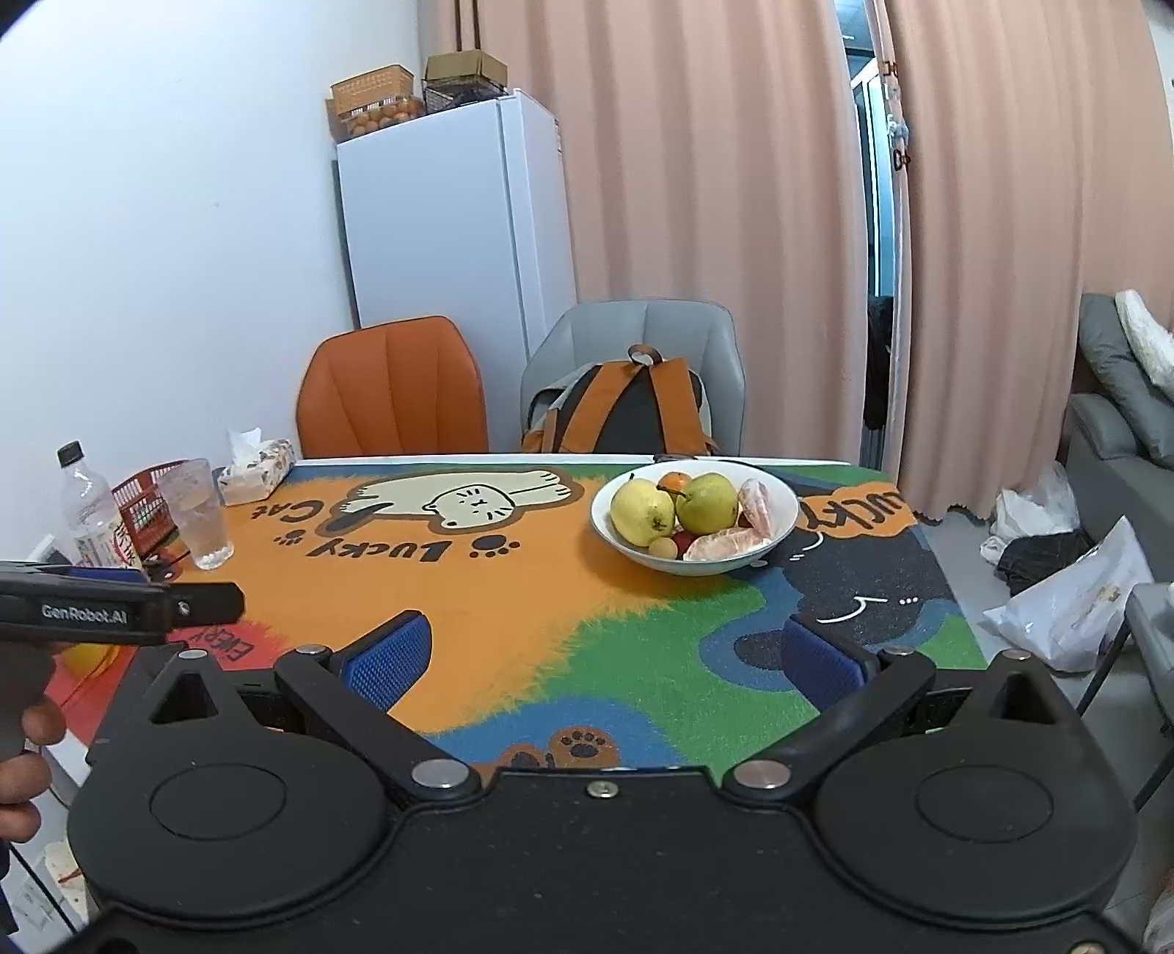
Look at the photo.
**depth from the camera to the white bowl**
52cm.

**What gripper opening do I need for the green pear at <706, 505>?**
6cm.

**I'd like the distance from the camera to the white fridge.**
120cm.

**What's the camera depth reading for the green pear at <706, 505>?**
49cm.

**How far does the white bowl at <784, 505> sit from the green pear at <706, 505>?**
9cm.

